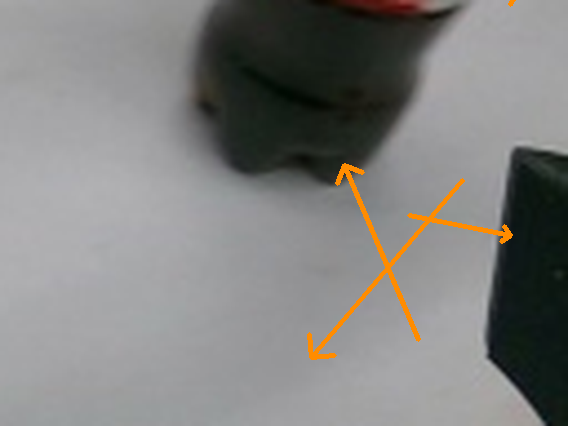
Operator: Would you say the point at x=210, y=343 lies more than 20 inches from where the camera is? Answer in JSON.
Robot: {"value": false}
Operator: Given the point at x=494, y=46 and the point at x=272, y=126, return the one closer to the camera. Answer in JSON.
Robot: {"value": "point at x=272, y=126"}
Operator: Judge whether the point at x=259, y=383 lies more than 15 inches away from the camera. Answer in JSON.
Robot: {"value": false}
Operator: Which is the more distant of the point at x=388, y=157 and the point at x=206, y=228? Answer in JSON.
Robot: {"value": "point at x=388, y=157"}
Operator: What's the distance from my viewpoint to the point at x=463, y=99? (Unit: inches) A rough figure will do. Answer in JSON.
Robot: {"value_in": 13}
